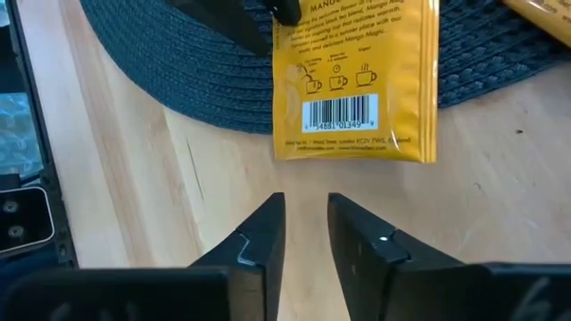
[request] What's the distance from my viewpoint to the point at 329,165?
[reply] 120 mm
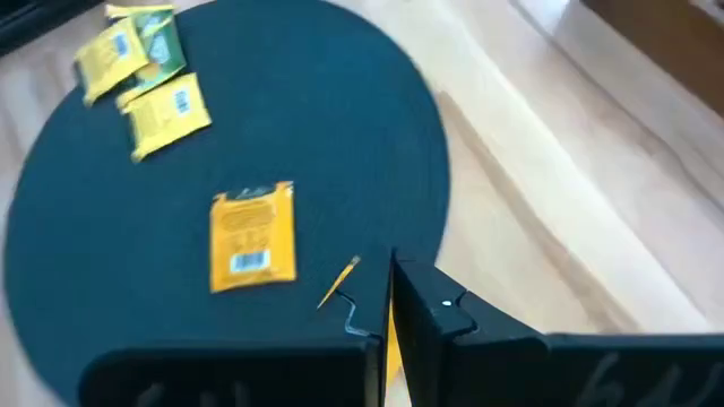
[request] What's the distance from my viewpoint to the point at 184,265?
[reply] 280 mm
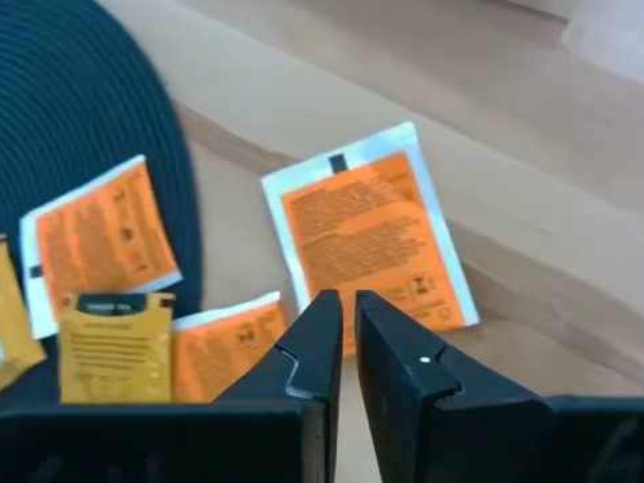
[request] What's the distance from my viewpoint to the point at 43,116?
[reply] 233 mm
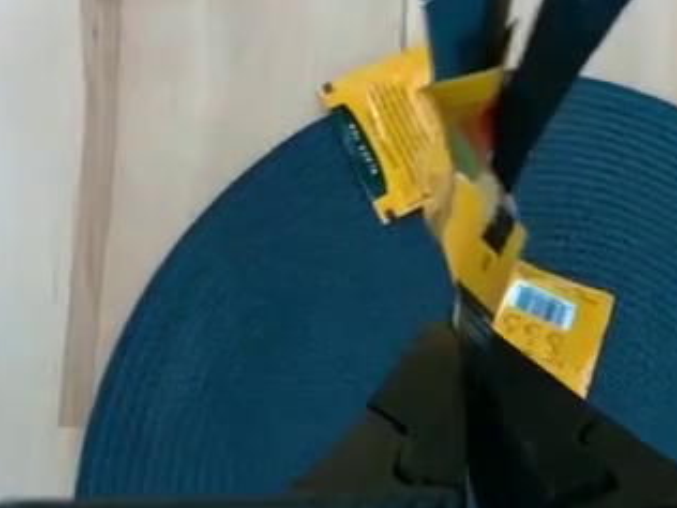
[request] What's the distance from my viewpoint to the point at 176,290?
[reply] 282 mm
